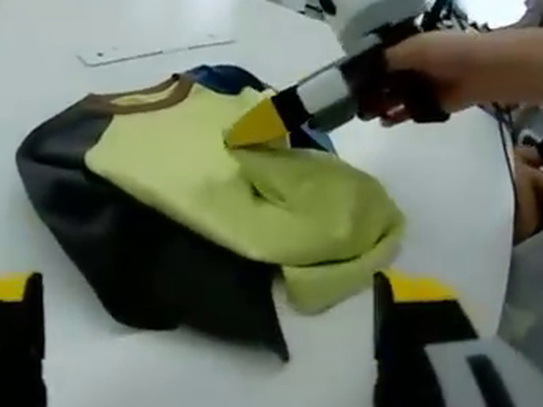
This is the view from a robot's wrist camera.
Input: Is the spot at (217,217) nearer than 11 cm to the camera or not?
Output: No.
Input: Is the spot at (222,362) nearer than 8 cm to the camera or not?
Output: No.
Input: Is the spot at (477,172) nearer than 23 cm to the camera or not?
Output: No.
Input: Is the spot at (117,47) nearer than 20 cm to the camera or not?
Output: No.
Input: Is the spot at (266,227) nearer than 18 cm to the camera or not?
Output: No.
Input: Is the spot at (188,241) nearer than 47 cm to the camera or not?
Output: Yes.
